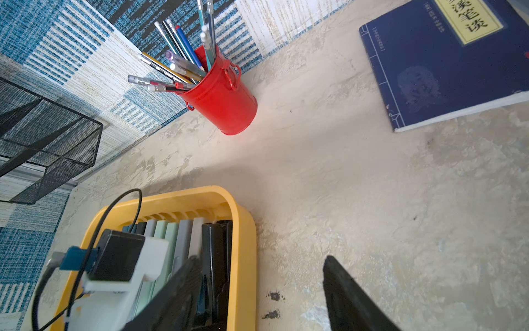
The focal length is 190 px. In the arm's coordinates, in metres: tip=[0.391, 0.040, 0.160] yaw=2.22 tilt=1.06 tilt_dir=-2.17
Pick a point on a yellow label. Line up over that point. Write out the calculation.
Yellow label: pixel (472, 19)
Spot straight below the gripper: (325, 274)
Gap right in the picture ~ 0.207 m
Gap up in the picture ~ 0.238 m
Picture right, in the arm's axes = (cos(yaw), sin(yaw)) = (cos(2.22), sin(2.22)) = (-0.605, 0.797)
Picture up, in the arm's axes = (-sin(yaw), cos(yaw)) = (-0.797, -0.605)
Move = gap right * picture right + gap up * picture up = 0.207 * (-0.605, 0.797) + 0.238 * (-0.797, -0.605) = (-0.315, 0.021) m
New position = tip + move = (0.391, 0.040) + (-0.315, 0.021) = (0.076, 0.061) m
Distance to move = sqrt((-0.315)**2 + 0.021**2) = 0.316 m
Lined up before the move (within 0.02 m)? 0.316 >= 0.02, so no
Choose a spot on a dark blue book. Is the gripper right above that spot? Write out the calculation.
Dark blue book: pixel (447, 51)
Spot straight below the gripper: (325, 274)
Gap right in the picture ~ 0.177 m
Gap up in the picture ~ 0.213 m
Picture right, in the arm's axes = (cos(yaw), sin(yaw)) = (cos(2.22), sin(2.22)) = (-0.605, 0.797)
Picture up, in the arm's axes = (-sin(yaw), cos(yaw)) = (-0.797, -0.605)
Move = gap right * picture right + gap up * picture up = 0.177 * (-0.605, 0.797) + 0.213 * (-0.797, -0.605) = (-0.277, 0.012) m
New position = tip + move = (0.391, 0.040) + (-0.277, 0.012) = (0.114, 0.052) m
Distance to move = sqrt((-0.277)**2 + 0.012**2) = 0.277 m
Lined up (within 0.02 m)? 0.277 >= 0.02, so no
